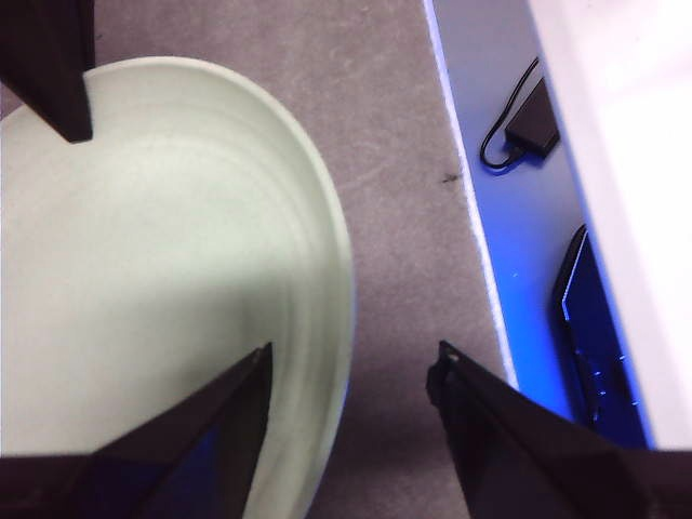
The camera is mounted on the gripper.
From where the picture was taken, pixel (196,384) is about 0.18 metres away.
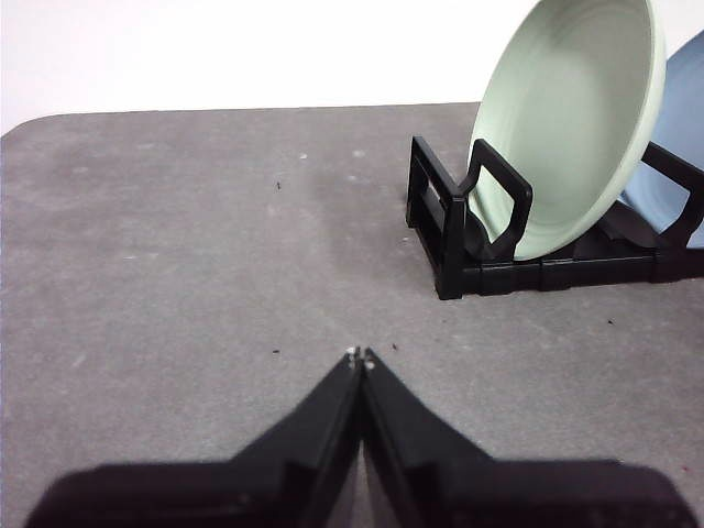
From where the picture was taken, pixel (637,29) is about 0.29 metres away.
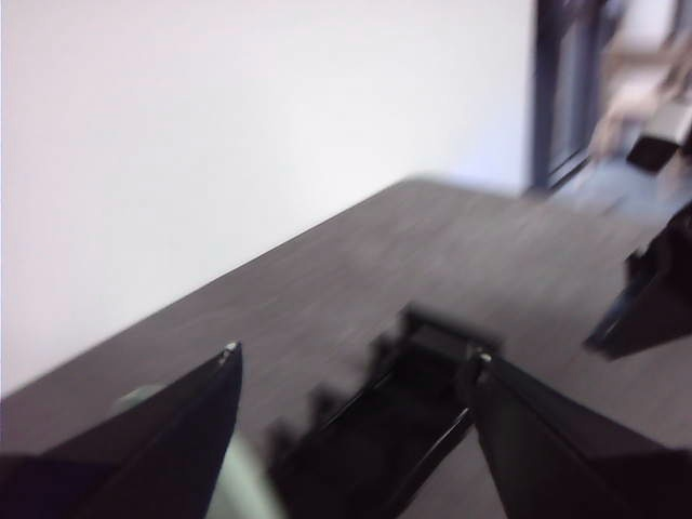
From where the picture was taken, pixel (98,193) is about 0.65 metres away.
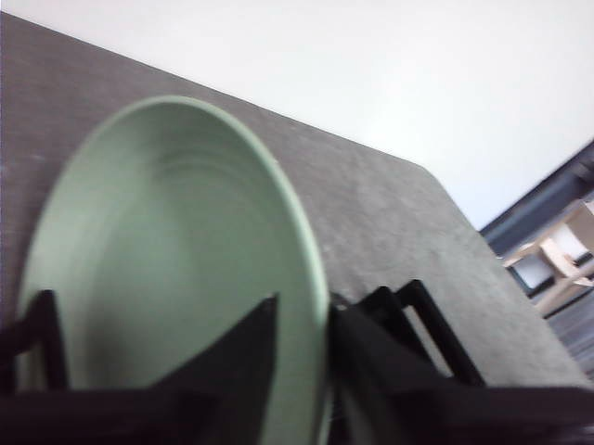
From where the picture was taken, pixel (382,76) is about 0.72 metres away.
